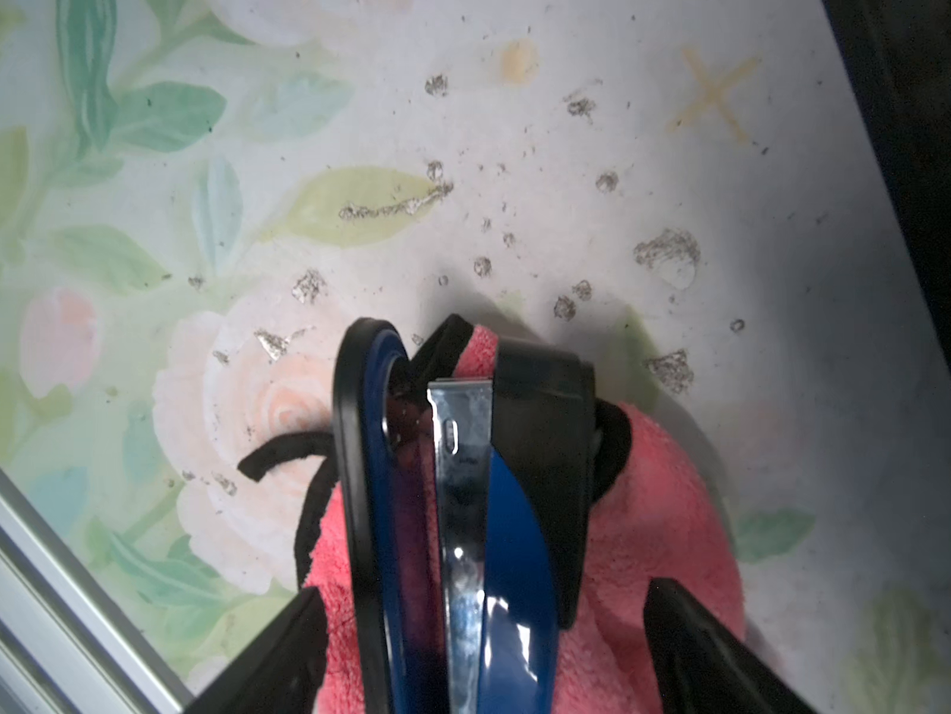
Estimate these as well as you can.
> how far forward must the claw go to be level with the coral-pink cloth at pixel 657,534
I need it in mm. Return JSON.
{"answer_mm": 14}
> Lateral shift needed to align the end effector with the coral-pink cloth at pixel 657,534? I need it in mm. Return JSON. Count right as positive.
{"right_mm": 46}
